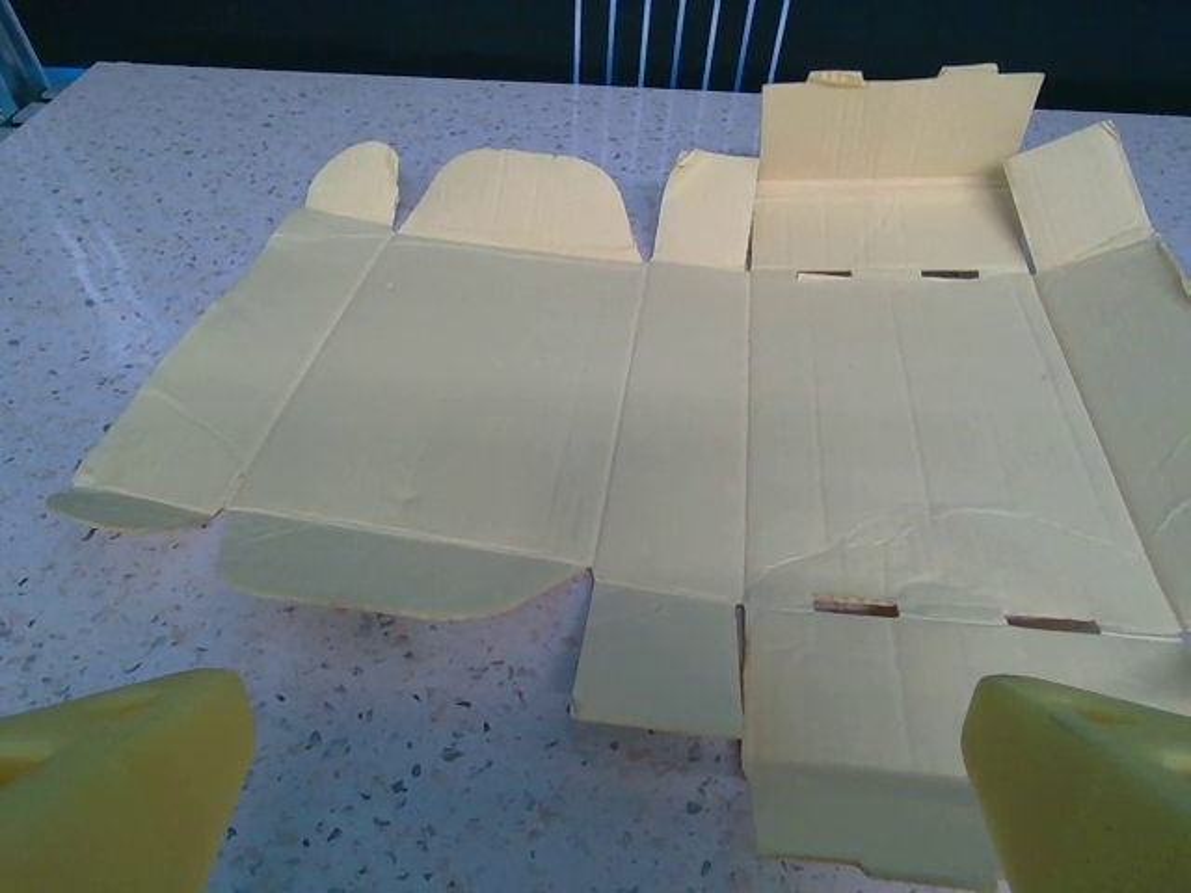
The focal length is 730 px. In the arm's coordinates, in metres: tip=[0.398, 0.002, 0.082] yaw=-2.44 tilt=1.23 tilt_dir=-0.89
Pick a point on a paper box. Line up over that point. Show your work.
Paper box: pixel (869, 469)
Going straight down, the gripper lands at: (583, 859)
Error right in the image ≈ 0.083 m
Error up in the image ≈ 0.106 m
Image right, in the arm's axes = (cos(yaw), sin(yaw)) = (cos(-2.44), sin(-2.44)) = (-0.764, -0.645)
Image up, in the arm's axes = (-sin(yaw), cos(yaw)) = (0.645, -0.764)
Move = error right × image right + error up × image up = 0.083 × (-0.764, -0.645) + 0.106 × (0.645, -0.764) = (0.005, -0.135) m
New position = tip + move = (0.398, 0.002) + (0.005, -0.135) = (0.403, -0.133) m
Distance to move = √(0.005² + (-0.135)²) = 0.135 m
Lined up before moving (within 0.02 m)? 0.135 ≥ 0.02, so no
